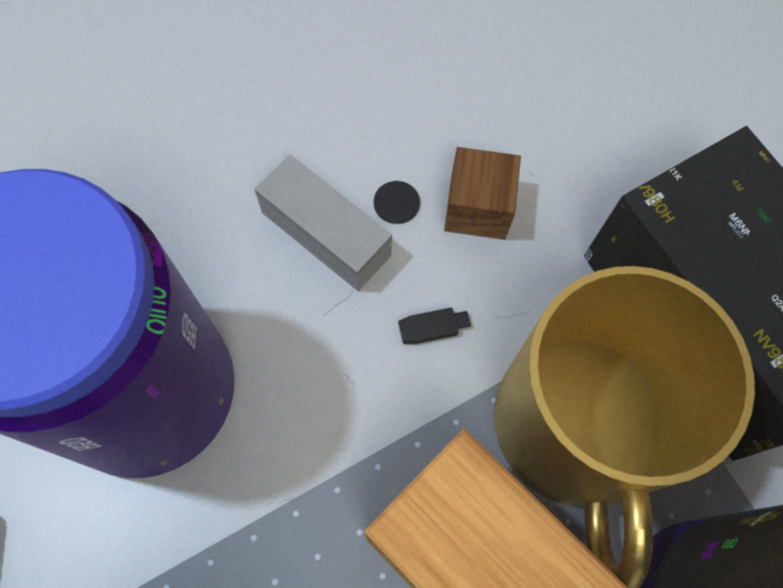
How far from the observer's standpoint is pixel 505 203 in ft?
1.23

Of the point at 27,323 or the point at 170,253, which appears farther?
the point at 170,253

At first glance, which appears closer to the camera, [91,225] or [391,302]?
[91,225]

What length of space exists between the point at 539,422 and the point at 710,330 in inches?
3.10

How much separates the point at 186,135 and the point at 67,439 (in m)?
0.21

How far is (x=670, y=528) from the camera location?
347 mm

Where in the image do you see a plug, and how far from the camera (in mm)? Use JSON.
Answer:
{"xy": [432, 325], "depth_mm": 381}

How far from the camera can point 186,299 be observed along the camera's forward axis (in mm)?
283

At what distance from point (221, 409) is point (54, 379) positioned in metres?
0.13

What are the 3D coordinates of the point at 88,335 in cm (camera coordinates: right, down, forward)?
(-8.9, 1.2, 23.0)

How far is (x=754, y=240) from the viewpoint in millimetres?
330

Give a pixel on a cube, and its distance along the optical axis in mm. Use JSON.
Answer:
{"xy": [482, 193], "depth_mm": 377}

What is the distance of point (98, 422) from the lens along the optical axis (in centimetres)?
25.2

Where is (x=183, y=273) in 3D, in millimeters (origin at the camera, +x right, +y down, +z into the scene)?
(-105, -10, 395)

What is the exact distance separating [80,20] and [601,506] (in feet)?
1.25

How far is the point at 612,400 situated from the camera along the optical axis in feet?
1.22

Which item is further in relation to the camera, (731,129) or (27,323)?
(731,129)

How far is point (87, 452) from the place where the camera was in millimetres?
282

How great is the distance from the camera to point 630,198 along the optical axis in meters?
0.34
